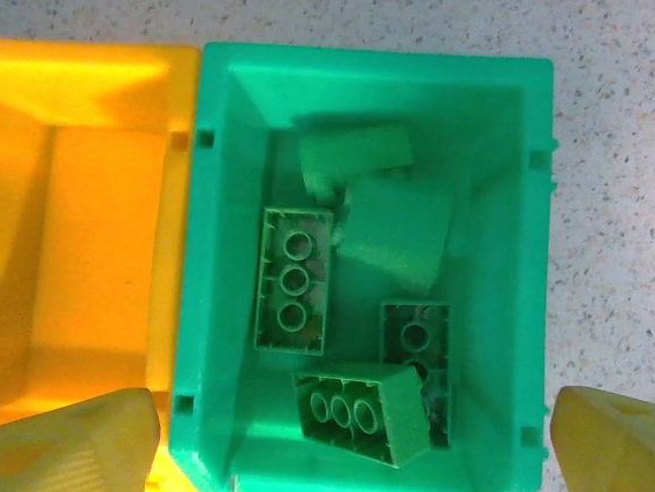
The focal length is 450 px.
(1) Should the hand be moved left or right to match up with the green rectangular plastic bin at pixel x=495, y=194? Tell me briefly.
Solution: Going by the photo, right.
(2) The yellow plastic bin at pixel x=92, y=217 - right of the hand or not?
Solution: Nope
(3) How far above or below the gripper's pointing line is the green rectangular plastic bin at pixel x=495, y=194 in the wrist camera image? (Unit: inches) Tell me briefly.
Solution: Roughly 0.5in up.
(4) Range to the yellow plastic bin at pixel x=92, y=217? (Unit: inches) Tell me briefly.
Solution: About 9.2in.
